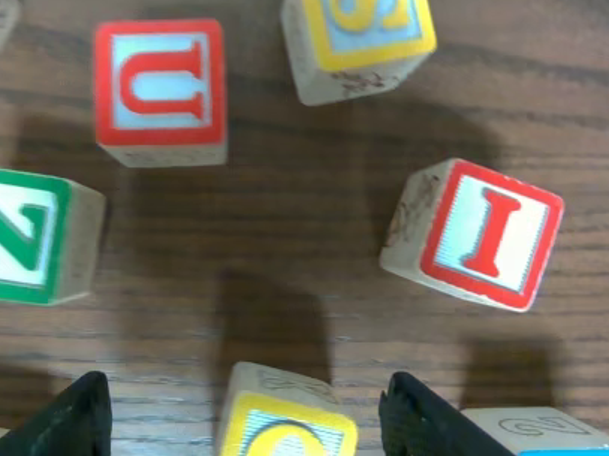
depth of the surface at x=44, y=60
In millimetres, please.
135 millimetres
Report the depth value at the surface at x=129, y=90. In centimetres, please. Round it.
11 centimetres
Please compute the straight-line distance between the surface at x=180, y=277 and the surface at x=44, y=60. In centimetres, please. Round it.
8 centimetres
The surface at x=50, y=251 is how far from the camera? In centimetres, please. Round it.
10 centimetres
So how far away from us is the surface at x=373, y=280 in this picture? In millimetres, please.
148 millimetres
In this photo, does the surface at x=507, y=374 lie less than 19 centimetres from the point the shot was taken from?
yes
